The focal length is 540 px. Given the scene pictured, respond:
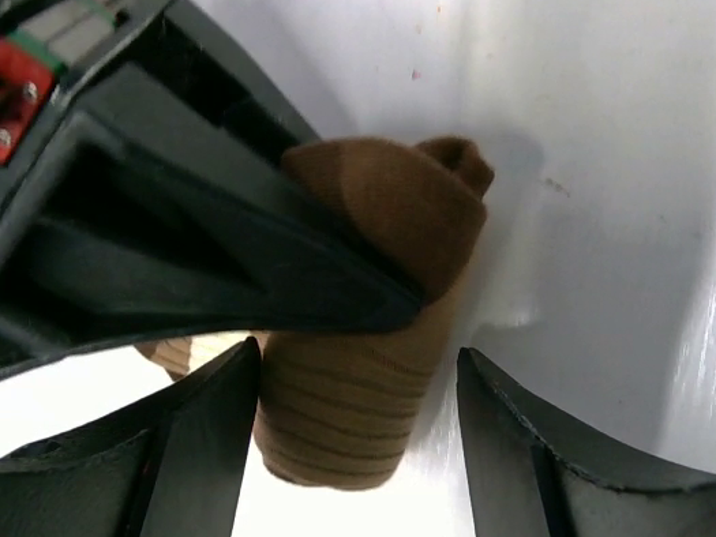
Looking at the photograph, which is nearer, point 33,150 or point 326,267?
point 33,150

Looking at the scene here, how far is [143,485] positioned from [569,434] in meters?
0.07

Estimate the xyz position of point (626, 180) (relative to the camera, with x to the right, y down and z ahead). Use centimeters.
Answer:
(6.3, -2.1, 12.3)

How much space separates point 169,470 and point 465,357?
7.8cm

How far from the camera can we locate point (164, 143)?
8.8cm

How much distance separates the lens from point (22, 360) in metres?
0.12

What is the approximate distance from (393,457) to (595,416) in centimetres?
5.4

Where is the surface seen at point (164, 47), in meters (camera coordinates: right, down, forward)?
(-0.040, -0.046, 0.115)

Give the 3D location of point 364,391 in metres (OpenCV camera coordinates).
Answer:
(0.002, 0.031, 0.131)

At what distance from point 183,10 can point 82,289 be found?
6.4cm

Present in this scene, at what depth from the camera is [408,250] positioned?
11.6 centimetres

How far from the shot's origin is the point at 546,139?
132mm

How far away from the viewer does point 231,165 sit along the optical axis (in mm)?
97

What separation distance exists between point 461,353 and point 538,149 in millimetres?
57

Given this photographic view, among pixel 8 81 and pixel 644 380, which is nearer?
pixel 8 81

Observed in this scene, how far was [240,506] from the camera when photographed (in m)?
0.21

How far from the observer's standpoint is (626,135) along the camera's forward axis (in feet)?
0.40

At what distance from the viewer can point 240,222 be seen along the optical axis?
0.331 feet

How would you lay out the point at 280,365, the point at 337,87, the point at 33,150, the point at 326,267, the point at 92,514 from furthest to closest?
the point at 337,87, the point at 280,365, the point at 326,267, the point at 33,150, the point at 92,514

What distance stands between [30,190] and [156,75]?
0.04m

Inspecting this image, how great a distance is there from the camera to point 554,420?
90mm

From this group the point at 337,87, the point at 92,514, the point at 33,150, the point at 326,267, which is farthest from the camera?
the point at 337,87

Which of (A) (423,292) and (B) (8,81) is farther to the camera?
(A) (423,292)
